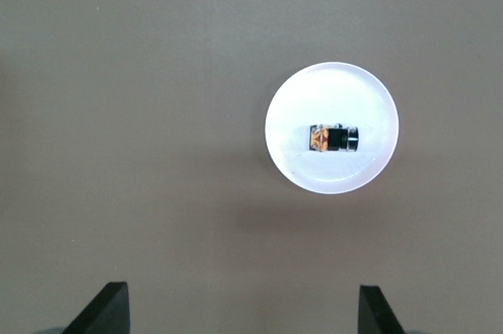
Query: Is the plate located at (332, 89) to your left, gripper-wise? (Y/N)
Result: N
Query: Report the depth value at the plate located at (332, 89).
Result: about 55.0 centimetres
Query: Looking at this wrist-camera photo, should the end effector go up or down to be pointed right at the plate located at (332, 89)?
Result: up
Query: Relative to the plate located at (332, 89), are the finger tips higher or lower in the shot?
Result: lower
